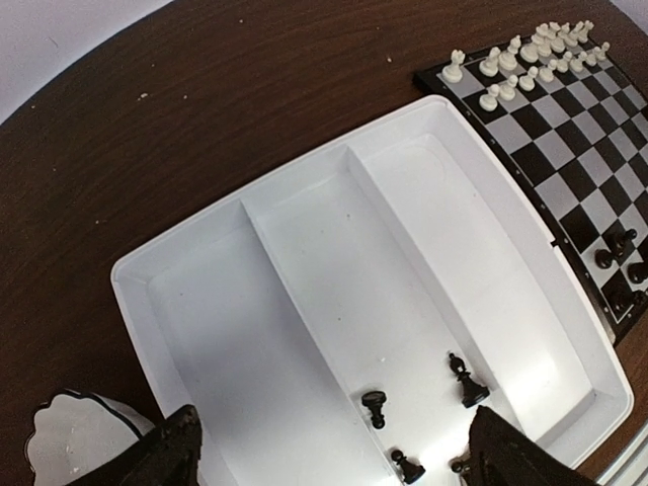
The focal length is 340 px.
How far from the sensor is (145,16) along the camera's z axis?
342 millimetres

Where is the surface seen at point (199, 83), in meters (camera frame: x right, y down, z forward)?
(-0.131, -0.167, 0.291)

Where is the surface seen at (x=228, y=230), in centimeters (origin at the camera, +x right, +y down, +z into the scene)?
(-7.4, -1.6, 23.4)

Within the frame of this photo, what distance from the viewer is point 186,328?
22.3 centimetres

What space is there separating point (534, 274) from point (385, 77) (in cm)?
21.2

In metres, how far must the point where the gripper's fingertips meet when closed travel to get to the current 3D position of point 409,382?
0.13

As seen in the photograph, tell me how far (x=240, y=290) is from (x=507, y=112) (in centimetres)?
25.9

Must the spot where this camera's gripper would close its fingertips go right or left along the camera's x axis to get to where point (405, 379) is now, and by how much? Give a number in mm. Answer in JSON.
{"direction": "right", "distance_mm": 46}

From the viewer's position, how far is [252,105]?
0.911ft

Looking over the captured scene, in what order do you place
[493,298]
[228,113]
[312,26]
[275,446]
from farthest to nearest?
[312,26]
[228,113]
[493,298]
[275,446]

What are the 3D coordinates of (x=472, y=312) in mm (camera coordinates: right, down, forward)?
(96, 41, 218)

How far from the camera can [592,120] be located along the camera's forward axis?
0.25 metres

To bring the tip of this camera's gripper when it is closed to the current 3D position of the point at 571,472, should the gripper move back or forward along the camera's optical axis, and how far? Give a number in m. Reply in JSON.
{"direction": "back", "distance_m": 0.041}

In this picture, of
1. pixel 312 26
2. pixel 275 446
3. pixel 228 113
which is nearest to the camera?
pixel 275 446

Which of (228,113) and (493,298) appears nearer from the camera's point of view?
(493,298)

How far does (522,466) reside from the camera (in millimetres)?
60

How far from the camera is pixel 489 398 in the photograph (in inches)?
7.75

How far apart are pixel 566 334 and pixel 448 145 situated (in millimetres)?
172

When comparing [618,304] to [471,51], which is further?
[471,51]

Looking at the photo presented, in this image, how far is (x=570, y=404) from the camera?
19.4cm

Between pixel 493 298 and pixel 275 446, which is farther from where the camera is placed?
pixel 493 298

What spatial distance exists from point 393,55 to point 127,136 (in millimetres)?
271

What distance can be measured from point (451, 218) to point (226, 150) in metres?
0.19

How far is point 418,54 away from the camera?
0.29m

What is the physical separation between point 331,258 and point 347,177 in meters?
0.06

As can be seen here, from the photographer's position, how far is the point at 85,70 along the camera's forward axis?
12.55 inches

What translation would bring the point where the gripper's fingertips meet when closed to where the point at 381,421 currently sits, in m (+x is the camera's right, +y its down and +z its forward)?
(0.029, 0.053, 0.103)
